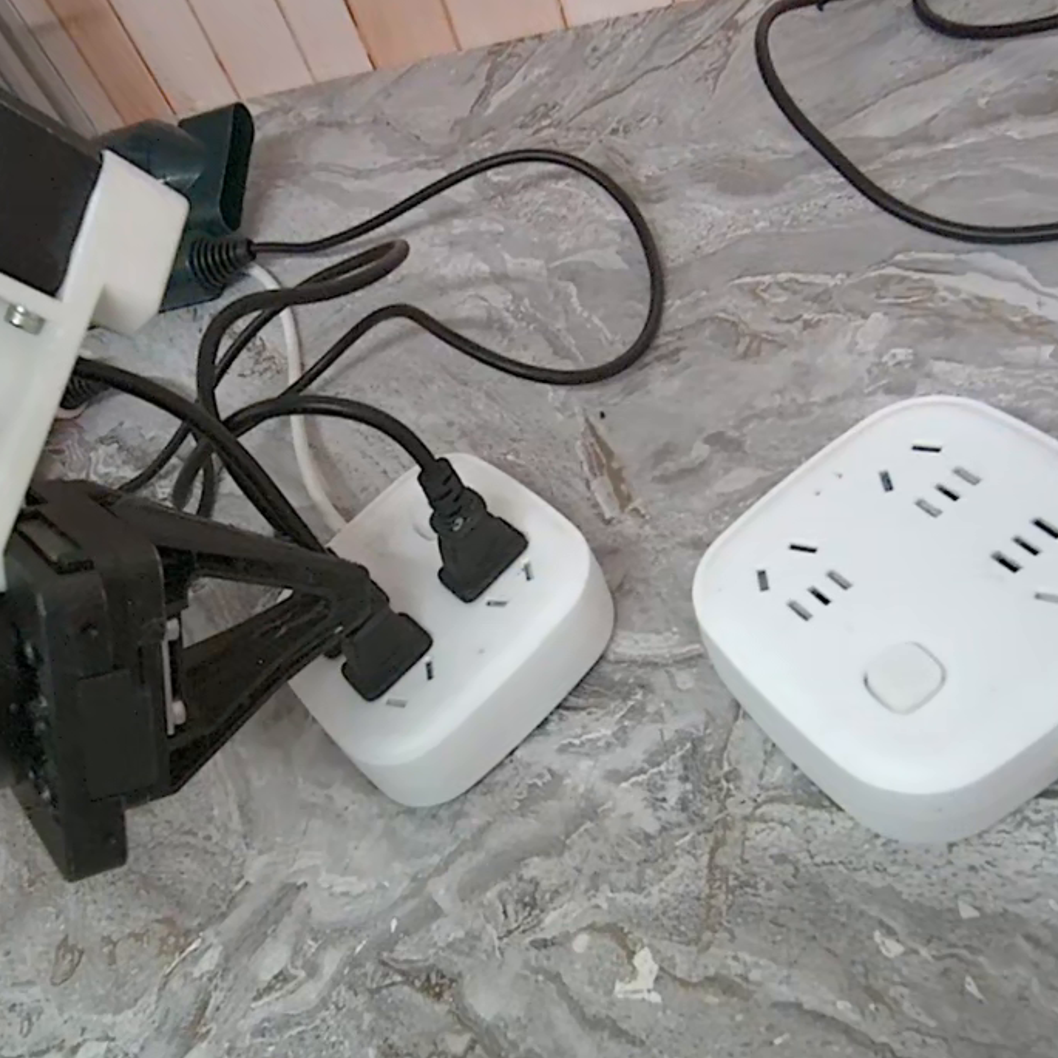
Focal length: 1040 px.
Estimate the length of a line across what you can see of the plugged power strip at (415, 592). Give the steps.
Physical size: about 9.5 cm
Edge pixels: (348, 522), (540, 723)
Size in pixels = sqrt((540 - 348)^2 + (723 - 522)^2) = 278 px
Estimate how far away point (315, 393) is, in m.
0.477
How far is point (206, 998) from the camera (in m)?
0.326
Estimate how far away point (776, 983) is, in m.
0.257
